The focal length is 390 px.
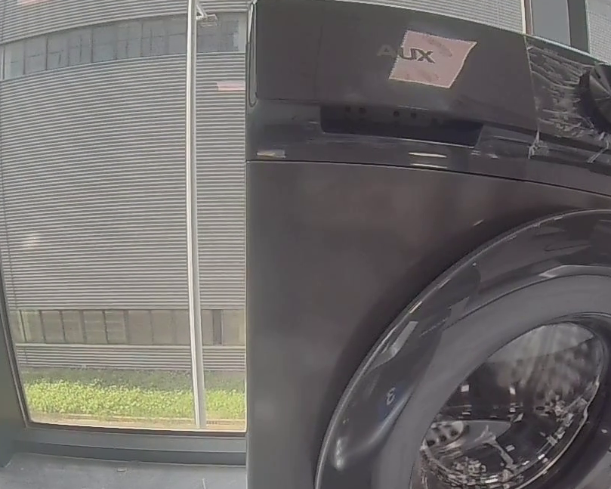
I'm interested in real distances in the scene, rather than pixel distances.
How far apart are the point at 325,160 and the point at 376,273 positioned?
0.090 meters

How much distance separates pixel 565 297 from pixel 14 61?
1209 millimetres

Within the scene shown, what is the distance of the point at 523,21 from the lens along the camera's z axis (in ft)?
3.141

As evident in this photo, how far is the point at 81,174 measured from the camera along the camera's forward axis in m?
0.882

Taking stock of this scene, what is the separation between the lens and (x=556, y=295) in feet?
0.960

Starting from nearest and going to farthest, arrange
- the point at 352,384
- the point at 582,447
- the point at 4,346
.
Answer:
the point at 352,384 → the point at 582,447 → the point at 4,346

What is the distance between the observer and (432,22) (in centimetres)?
28.2

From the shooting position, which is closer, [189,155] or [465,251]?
[465,251]

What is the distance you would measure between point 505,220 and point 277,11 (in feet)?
0.749

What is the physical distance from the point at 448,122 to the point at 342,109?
78mm

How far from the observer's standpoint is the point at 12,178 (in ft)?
2.818

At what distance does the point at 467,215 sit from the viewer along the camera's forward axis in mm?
295

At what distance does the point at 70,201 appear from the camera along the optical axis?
884mm

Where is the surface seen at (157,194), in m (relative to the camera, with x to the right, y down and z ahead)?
(-0.349, -0.128, 0.907)

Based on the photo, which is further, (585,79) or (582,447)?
(582,447)

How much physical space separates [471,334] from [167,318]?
2.677 feet

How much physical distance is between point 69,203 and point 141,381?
19.72 inches

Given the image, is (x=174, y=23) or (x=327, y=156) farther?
(x=174, y=23)

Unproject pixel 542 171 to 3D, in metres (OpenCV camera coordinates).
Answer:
(0.188, -0.064, 0.295)

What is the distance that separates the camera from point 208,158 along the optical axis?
90.9 centimetres

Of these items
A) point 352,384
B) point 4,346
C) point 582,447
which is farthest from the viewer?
point 4,346

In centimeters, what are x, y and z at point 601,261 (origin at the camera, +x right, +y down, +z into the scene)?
(25.3, 0.3, 29.7)

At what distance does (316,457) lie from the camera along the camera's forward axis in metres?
0.307
